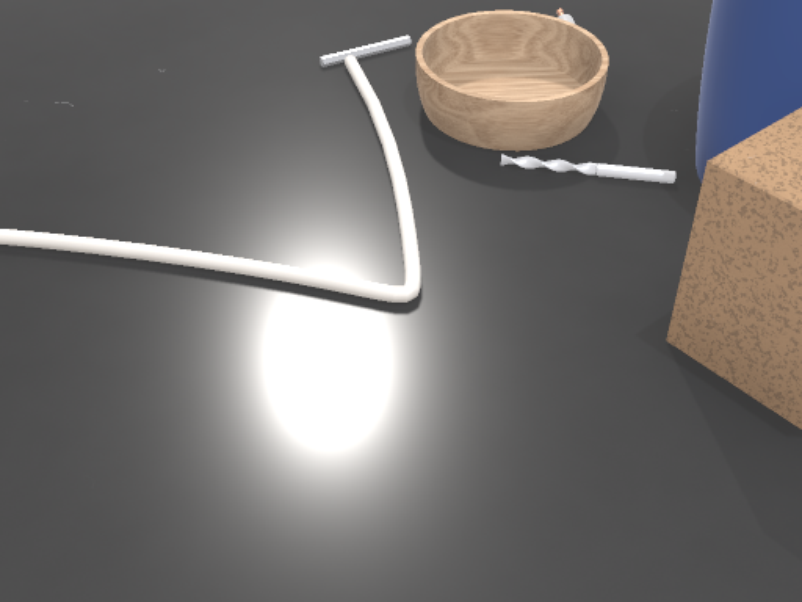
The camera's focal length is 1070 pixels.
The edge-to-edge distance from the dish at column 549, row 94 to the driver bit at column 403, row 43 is 3.4 centimeters.
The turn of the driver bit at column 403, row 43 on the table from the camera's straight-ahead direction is 61°.
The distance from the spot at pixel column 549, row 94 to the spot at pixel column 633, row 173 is 7.6 centimeters.
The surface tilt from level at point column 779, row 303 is 90°.
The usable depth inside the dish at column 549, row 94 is 2.5 centimeters.
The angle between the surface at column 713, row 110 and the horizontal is 86°.
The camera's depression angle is 41°.
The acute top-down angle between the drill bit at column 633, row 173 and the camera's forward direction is 80°.
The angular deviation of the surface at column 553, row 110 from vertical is 2°.
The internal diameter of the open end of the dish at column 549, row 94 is 8.7 centimeters.
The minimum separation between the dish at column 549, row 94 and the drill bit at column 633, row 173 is 0.9 centimeters.
